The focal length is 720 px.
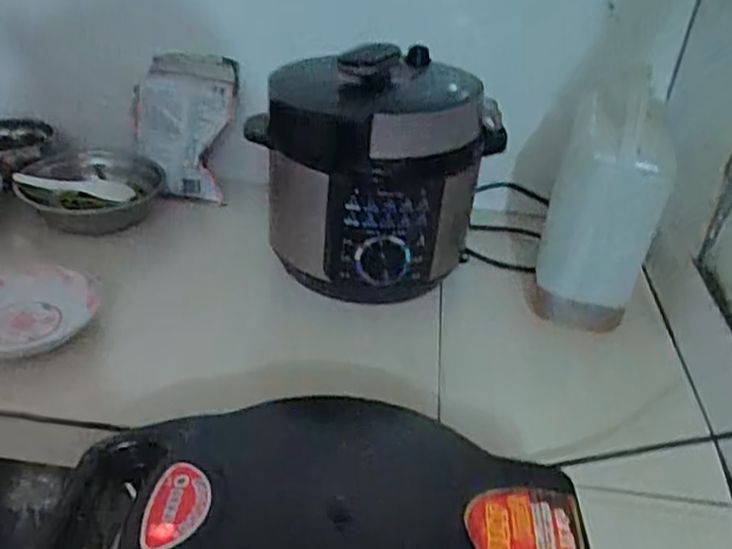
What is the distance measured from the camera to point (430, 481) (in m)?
0.535

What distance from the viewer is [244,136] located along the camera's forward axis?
0.889 meters

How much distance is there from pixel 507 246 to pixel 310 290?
39.2 centimetres

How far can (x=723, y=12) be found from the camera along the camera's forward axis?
1.005 meters

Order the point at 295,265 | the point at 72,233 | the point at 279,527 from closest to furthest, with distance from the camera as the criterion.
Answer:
1. the point at 279,527
2. the point at 295,265
3. the point at 72,233

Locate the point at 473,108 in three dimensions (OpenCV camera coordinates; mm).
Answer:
(126, -195, 852)

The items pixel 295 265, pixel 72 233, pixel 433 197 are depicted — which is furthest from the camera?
pixel 72 233

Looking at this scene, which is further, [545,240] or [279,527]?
[545,240]

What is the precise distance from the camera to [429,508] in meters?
0.515

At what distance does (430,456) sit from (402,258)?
0.330 meters

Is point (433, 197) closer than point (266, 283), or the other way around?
point (433, 197)

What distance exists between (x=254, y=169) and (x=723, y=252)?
596mm

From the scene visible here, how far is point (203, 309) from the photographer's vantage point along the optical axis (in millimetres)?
1094

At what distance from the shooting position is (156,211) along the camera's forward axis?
3.334 feet

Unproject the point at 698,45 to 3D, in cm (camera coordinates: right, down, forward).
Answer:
(47.3, -32.7, 103.0)

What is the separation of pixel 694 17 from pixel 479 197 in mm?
388

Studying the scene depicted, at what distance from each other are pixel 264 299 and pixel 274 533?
53.2 cm

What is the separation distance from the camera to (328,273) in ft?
2.926

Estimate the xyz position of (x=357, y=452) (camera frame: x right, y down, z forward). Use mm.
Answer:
(-6, 140, 566)

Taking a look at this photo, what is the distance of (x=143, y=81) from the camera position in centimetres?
106.6

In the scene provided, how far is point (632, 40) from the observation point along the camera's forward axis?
1.025m

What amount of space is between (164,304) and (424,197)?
0.488 m

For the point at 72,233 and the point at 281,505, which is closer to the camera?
the point at 281,505
